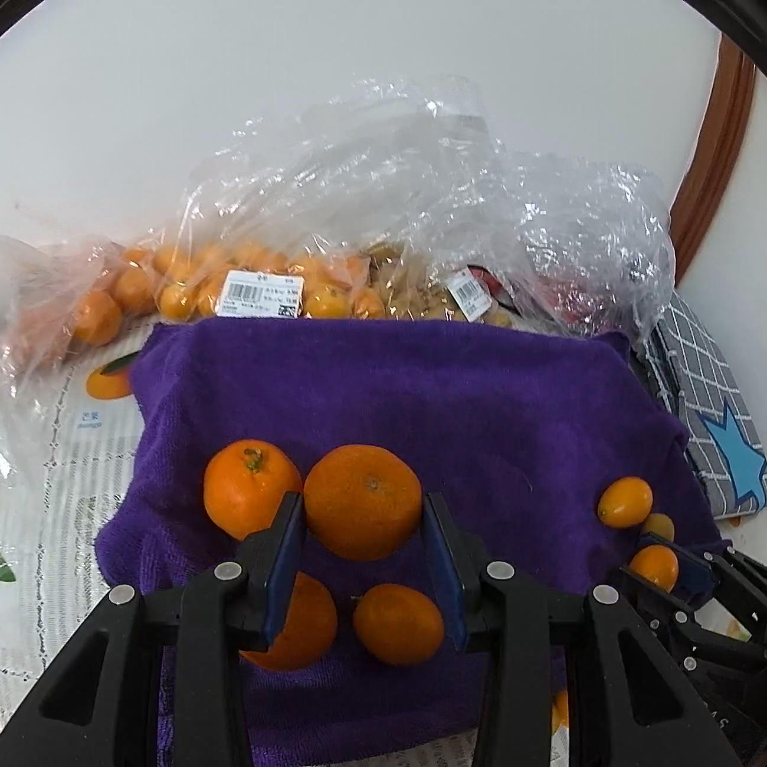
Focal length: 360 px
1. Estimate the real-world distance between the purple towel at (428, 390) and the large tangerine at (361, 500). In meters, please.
Approx. 0.136 meters.
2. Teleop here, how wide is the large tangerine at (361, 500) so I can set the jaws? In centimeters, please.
Approx. 3.8 centimeters.
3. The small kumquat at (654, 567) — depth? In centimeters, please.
Approx. 12.6 centimeters.
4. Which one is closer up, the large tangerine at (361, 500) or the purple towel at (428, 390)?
The large tangerine.
